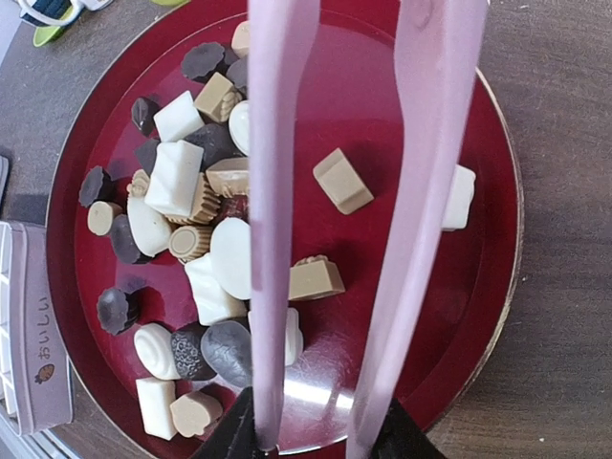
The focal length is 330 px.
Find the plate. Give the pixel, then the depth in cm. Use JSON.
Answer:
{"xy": [430, 316], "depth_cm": 13.4}

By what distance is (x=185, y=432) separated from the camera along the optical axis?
14.3 cm

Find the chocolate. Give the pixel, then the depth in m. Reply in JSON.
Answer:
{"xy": [220, 257], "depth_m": 0.149}

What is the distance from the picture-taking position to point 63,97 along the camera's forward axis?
0.860 ft

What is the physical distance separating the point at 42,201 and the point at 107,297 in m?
0.17

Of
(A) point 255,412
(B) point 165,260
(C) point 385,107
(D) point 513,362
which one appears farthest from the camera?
(B) point 165,260

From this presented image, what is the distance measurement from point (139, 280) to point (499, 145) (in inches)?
8.30

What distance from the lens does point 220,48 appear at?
168 mm

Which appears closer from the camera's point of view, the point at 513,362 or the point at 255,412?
the point at 255,412

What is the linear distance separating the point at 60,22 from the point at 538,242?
476mm

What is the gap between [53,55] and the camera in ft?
0.98

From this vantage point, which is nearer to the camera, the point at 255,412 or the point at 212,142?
the point at 255,412

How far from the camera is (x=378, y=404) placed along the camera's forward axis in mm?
70

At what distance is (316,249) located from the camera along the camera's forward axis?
0.506 feet

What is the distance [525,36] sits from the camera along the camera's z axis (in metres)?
0.14

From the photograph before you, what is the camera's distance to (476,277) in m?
0.13

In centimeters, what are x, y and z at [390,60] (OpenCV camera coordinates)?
(4.3, -8.9, 15.5)

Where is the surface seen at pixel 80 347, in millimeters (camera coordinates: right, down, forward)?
(-164, 86, 180)

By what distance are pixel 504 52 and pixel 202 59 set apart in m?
0.17
